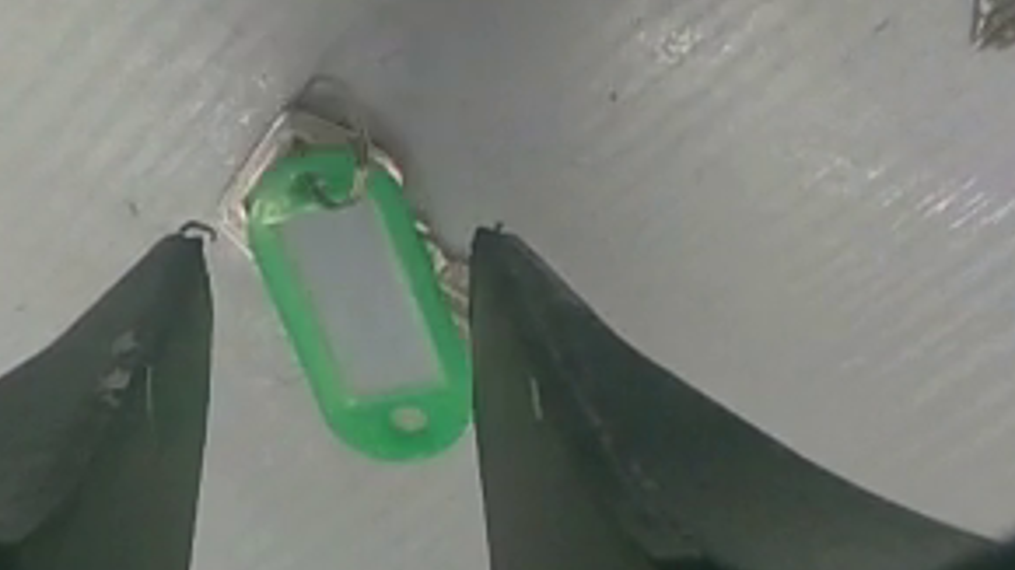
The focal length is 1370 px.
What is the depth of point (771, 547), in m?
0.068
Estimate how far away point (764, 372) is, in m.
0.190
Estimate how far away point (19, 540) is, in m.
0.070
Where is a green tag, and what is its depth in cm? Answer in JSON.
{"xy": [341, 260], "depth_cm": 18.8}
